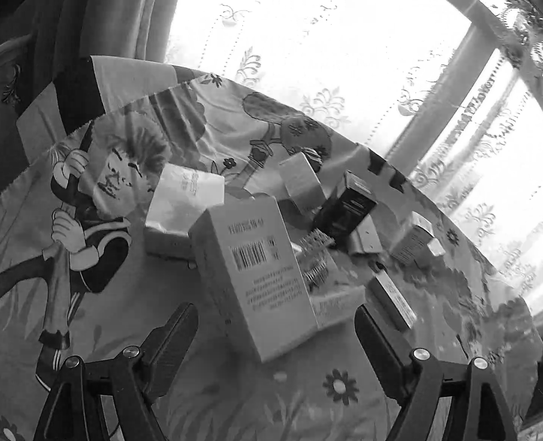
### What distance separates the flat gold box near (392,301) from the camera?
From the viewpoint of this photo, the flat gold box near (392,301) is 0.23m away.

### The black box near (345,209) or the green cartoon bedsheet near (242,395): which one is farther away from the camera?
Seen from the camera, of the black box near (345,209) and the green cartoon bedsheet near (242,395) the further one is the black box.

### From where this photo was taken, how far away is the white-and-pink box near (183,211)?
The estimated depth of the white-and-pink box near (183,211) from the camera is 0.18m.

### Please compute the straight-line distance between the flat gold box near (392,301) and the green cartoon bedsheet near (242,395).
Measured point to point, the flat gold box near (392,301) and the green cartoon bedsheet near (242,395) are 0.19m apart.

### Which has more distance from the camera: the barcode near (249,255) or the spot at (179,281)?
Comparing the spot at (179,281) with the barcode near (249,255), the object at greater depth is the spot at (179,281).

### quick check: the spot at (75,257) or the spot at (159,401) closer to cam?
Comparing the spot at (75,257) and the spot at (159,401), the smaller distance from the camera belongs to the spot at (159,401).

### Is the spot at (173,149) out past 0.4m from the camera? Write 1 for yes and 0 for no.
0

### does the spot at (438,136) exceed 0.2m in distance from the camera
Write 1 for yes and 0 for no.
1

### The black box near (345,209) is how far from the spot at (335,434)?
Measured in 3D, the distance from the spot at (335,434) to the black box near (345,209) is 0.22m.

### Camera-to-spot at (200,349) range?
As far as I can tell, the spot at (200,349) is 0.15m from the camera.

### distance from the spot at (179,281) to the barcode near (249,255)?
From the spot at (179,281) to the barcode near (249,255) it is 0.08m.

